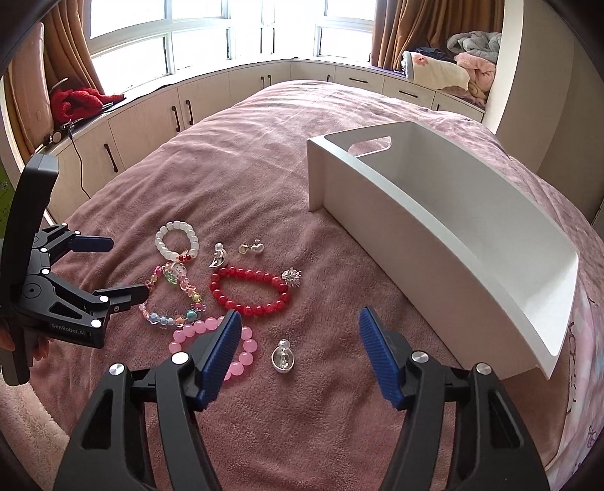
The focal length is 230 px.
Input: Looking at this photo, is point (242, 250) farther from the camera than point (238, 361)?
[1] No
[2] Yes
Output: 2
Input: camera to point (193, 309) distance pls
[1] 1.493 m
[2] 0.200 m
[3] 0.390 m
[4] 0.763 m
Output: 2
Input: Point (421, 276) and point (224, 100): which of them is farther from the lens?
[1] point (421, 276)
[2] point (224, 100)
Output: 2
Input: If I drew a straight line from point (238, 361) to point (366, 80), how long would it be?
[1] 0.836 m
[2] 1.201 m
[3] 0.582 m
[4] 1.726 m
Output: 4
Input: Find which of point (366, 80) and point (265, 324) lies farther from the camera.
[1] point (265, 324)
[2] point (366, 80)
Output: 2
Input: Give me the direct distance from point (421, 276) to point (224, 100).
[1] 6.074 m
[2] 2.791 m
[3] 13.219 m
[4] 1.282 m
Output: 4
